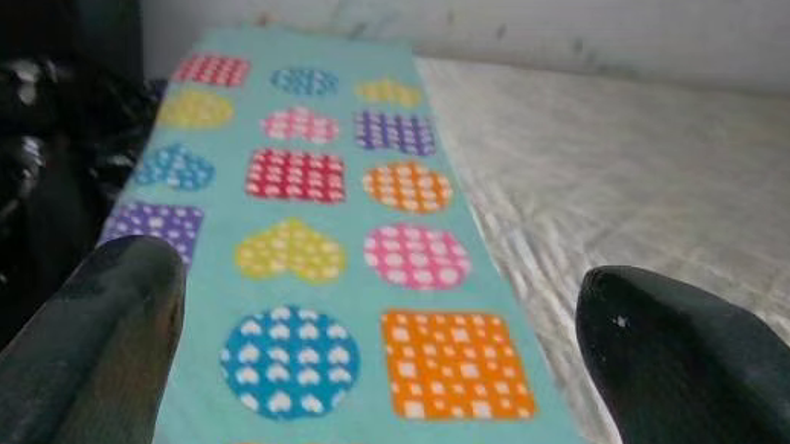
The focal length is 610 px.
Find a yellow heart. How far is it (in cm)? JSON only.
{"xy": [293, 247], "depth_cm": 70.9}
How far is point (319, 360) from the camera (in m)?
0.57
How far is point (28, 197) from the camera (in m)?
0.86
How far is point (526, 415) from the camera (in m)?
0.55
